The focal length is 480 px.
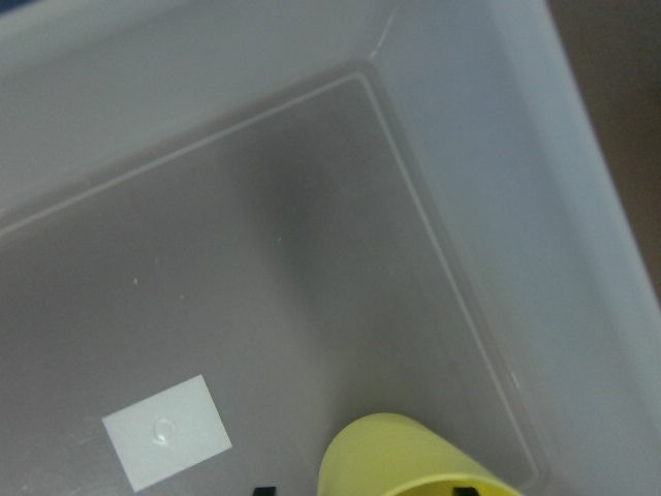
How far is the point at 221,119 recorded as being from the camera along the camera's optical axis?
20.8 centimetres

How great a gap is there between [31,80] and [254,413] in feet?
0.498

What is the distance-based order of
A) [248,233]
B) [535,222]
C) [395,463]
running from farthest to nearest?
1. [248,233]
2. [535,222]
3. [395,463]

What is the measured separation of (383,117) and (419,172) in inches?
1.18

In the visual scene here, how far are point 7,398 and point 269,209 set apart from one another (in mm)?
134

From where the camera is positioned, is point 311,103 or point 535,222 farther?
point 311,103

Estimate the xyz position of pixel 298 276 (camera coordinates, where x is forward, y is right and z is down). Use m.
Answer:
(0.215, -0.014, 0.011)

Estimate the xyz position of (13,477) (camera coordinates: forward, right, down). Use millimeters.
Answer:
(200, -133, 95)

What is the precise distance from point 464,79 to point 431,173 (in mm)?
48

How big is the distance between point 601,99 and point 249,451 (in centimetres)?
23.5

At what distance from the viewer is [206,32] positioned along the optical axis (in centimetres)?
15.8

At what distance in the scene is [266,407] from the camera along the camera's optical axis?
8.40 inches

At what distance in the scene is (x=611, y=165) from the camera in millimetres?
236

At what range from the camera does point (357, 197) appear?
0.218 metres

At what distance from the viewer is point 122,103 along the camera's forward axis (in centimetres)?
17.8

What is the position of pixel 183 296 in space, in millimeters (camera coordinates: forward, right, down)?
(208, -64, 20)

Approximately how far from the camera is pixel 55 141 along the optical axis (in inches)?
7.16

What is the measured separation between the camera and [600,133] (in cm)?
23.5

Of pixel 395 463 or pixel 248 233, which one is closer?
pixel 395 463

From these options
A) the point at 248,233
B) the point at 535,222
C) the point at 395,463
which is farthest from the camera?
the point at 248,233

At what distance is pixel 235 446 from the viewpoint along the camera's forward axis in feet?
0.694

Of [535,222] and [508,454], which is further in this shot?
[508,454]

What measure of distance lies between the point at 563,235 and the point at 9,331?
0.226 metres
